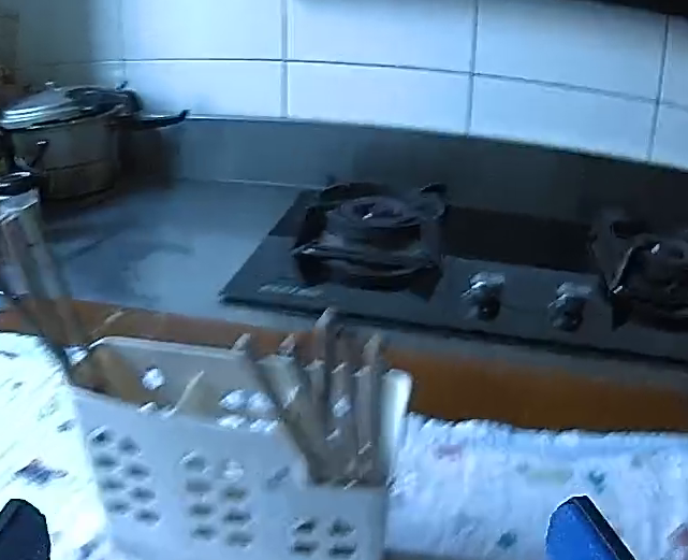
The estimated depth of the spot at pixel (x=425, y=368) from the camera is 66 centimetres.
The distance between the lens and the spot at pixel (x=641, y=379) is 67 centimetres.
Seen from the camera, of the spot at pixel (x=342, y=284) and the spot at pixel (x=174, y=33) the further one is the spot at pixel (x=174, y=33).
